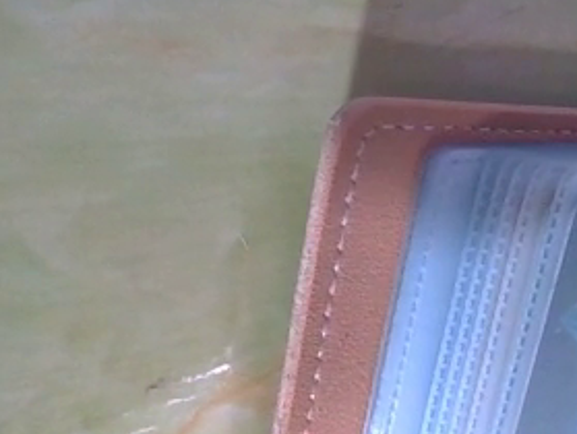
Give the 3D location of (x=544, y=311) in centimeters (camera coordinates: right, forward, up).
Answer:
(3.3, 10.0, -1.2)

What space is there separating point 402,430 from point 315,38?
5.5 centimetres

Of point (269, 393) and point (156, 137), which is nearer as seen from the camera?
point (156, 137)

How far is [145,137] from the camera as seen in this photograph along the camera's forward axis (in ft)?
0.296

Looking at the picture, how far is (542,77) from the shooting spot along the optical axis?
11.1 cm

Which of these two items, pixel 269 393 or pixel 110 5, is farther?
pixel 269 393

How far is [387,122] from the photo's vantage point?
0.333 ft

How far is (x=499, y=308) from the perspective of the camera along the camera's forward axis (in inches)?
3.94

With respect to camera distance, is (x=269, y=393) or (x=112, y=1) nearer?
(x=112, y=1)

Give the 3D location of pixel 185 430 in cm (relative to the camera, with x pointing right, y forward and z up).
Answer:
(-1.3, 10.7, -2.7)

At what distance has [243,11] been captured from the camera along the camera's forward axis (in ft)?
0.293

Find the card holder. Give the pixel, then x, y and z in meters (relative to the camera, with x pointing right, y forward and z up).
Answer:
(313, 313), at (0.004, 0.108, -0.013)

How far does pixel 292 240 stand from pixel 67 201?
28mm

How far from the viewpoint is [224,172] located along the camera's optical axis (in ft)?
0.315

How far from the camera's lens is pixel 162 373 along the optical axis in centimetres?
10.2

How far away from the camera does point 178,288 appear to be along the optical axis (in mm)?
99

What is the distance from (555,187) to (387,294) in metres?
0.027
